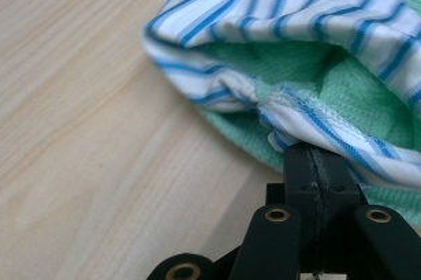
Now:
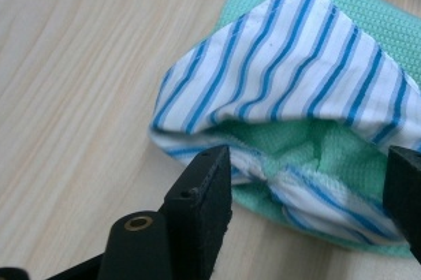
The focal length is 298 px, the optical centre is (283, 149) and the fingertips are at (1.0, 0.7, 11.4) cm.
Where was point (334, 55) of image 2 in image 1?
out of view
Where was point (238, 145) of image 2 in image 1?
[235, 68]
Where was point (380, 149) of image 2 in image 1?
[389, 85]
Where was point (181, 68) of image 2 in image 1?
out of view
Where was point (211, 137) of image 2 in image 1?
[208, 59]
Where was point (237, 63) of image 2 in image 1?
out of view
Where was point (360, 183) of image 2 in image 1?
[362, 124]
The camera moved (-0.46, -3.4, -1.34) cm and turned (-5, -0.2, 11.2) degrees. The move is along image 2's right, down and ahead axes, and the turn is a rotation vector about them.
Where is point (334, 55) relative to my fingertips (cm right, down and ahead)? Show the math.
In image 1: out of view, so can't triangulate
Depth by eye ~ 10.9 cm
Right of the camera = (x - centre x) * depth / focal length = (334 - 283) * 10.9 / 298 = 1.9 cm
Down from the camera = (y - centre y) * depth / focal length = (55 - 149) * 10.9 / 298 = -3.4 cm
Offset = (right, down, depth) - fingertips = (1.9, -3.4, 10.9) - (1.0, 0.7, 11.4) = (0.9, -4.1, -0.5) cm
Would closing now pinch that exact spot? no
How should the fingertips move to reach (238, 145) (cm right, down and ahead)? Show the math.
In image 1: (235, 68)
Lens distortion: small
Without the rotation = (235, 68) rotated by (5, 0.2, -11.2) degrees = (217, 51)
Shift in y = 51 - 145 = -94 px
Pixels from centre = 51 - 149 = -98 px
Depth = (focal length * move down - pixels from centre * move ahead) / shift = (298 * (-3.4) - (-98) * (-1.34)) / (-94) = (-1013.2 - 131.32) / (-94) = -1144.52 / (-94) = 12.2 cm
Right of the camera = (x - centre x) * depth / focal length = (238 - 283) * 12.2 / 298 = -1.8 cm
Down from the camera = (y - centre y) * depth / focal length = (145 - 149) * 12.2 / 298 = -0.2 cm
Offset = (right, down, depth) - fingertips = (-1.8, -0.2, 12.2) - (1.0, 0.7, 11.4) = (-2.8, -0.9, 0.8) cm
Would closing now pinch that exact spot? maybe
